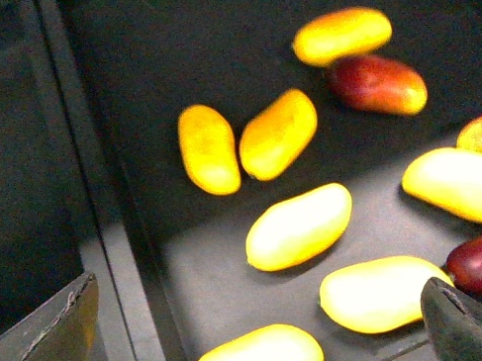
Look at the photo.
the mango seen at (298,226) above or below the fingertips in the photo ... above
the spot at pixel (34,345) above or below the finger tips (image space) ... below
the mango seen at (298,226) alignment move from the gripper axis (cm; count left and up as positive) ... [-6.1, -14.7]
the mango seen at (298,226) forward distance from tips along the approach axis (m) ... 0.247
